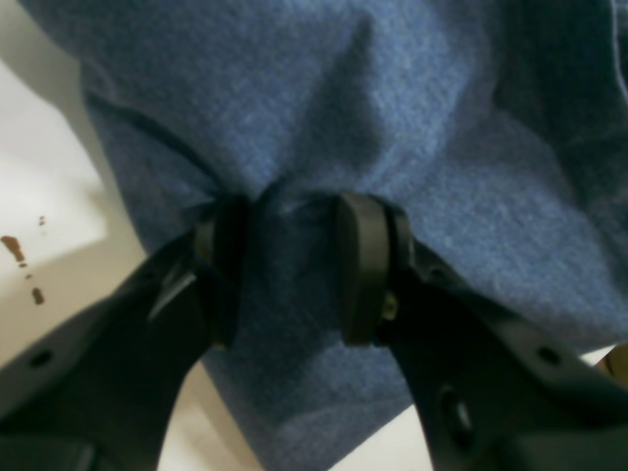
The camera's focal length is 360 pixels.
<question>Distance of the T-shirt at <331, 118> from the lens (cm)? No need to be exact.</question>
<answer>12 centimetres.</answer>
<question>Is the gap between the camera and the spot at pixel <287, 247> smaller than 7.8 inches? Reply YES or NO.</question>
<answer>YES.</answer>
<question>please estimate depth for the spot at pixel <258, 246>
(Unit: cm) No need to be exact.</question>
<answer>11 centimetres.</answer>
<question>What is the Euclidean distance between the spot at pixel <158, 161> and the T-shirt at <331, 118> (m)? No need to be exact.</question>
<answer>0.06 metres.</answer>
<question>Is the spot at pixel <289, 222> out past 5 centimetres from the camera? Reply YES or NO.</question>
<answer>YES.</answer>
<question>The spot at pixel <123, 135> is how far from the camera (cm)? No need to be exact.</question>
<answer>10 centimetres.</answer>
